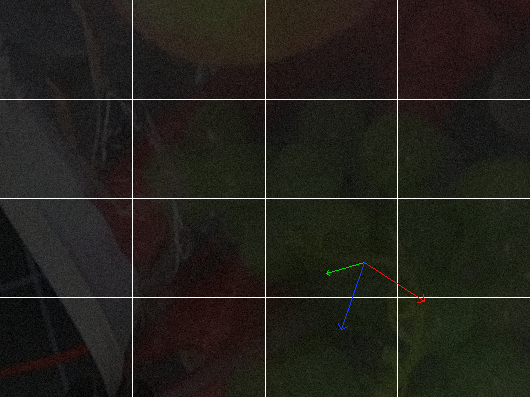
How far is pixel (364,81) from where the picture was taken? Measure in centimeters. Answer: Depth: 23.1 cm.
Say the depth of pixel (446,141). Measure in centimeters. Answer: Depth: 23.2 cm.
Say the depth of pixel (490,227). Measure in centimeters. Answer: Roughly 23.1 cm.
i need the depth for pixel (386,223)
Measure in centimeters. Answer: 22.5 cm, roughly.
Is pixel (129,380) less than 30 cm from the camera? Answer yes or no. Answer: Yes.
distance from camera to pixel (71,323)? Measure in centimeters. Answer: Pixel (71,323) sits about 30.3 cm away.
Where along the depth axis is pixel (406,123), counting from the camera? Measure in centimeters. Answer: Roughly 22.9 cm.
